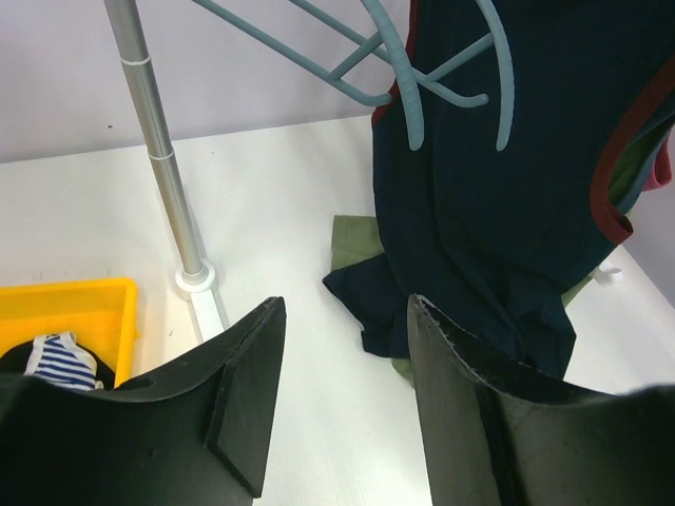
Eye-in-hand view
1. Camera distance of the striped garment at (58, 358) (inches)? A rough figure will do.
19 inches
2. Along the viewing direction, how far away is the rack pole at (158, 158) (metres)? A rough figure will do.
0.39 metres
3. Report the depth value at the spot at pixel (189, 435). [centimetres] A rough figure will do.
6 centimetres
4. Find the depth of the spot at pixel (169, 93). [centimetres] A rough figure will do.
69 centimetres
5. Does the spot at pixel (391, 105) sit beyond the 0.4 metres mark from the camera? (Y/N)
Y
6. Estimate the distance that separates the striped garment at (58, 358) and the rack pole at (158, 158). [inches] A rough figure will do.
12 inches
